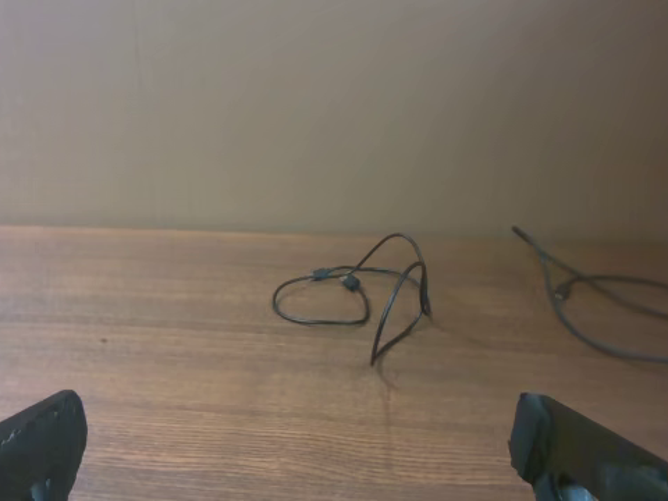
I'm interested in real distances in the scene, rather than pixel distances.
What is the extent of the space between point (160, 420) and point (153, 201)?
375 millimetres

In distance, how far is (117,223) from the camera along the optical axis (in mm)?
629

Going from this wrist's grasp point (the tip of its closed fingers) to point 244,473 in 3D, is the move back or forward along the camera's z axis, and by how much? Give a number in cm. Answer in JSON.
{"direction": "forward", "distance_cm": 19.3}

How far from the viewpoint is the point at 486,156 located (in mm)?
600

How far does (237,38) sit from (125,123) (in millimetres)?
182

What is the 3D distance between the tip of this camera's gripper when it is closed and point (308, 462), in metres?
0.231

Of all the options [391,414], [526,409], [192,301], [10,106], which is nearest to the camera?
[526,409]

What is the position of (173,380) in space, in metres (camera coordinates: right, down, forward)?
(-0.131, 0.106, 0.359)

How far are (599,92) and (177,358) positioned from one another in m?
0.573

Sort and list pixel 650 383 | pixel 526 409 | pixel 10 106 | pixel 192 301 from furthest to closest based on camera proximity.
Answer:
pixel 10 106 → pixel 192 301 → pixel 650 383 → pixel 526 409

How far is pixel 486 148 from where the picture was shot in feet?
1.955

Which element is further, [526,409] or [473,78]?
[473,78]

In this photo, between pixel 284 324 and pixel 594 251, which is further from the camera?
pixel 594 251

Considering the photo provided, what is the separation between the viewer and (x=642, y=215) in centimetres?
64.0

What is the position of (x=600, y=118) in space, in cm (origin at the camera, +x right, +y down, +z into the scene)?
(33.3, -16.5, 58.2)

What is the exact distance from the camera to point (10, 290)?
0.464 meters

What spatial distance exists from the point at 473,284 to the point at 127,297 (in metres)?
0.384

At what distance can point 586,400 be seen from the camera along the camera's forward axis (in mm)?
367

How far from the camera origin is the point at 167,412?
12.94 inches

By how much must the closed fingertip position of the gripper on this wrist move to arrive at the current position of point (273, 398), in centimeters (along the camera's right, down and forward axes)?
(-4.1, 8.1, 25.4)

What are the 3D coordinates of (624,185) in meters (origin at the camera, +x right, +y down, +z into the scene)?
(0.385, -0.086, 0.621)

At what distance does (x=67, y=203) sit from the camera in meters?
0.614

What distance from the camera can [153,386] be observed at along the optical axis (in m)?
0.351

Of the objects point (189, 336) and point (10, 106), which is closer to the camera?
point (189, 336)

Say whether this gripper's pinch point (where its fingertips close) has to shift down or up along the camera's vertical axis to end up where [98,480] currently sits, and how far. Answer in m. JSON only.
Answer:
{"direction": "down", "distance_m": 0.111}

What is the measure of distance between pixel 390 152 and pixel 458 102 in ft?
0.335

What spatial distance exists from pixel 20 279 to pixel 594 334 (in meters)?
0.609
